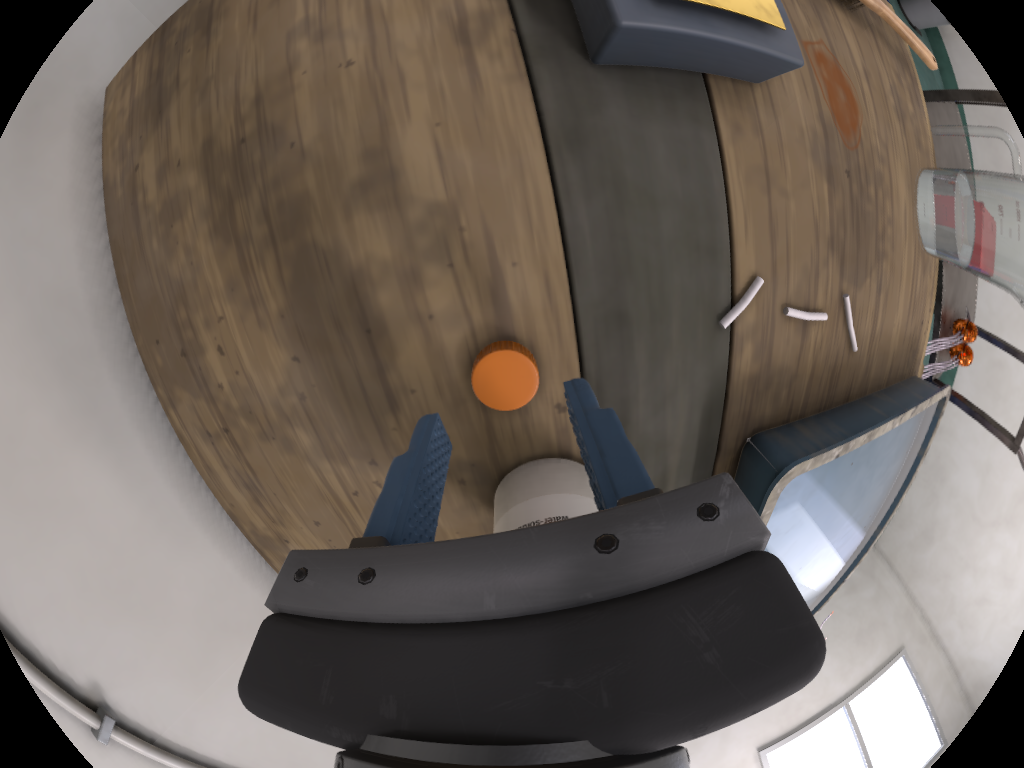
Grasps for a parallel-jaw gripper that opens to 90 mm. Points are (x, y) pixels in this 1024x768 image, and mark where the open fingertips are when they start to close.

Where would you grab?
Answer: [[455, 372], [555, 370]]

